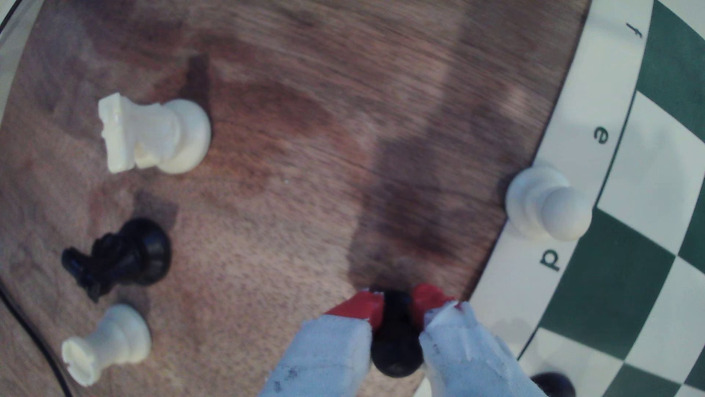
> How far away does the white knight seen at 152,135 sit from the point where this was shot (cm)? Digits only.
9.9
> depth from camera for the small black pawn seen at 396,343
Answer in cm. Digits only.
10.5
> Which one is closer to the lens, the white pawn seen at 549,204 or the black knight seen at 122,256, in this image?
white pawn
> camera to the surface at 250,237 distance pls
Answer in cm. Digits only.
12.4
> What's the z-distance of the white rook seen at 107,343 from the camera (cm)? Digits only.
11.3
> From where this photo was taken, how far away is the surface at 120,109 (cm)? Digits only.
8.7
> What distance is there between the white knight seen at 152,135 and the black knight seen at 122,256 (cm)? Digits only.
3.6
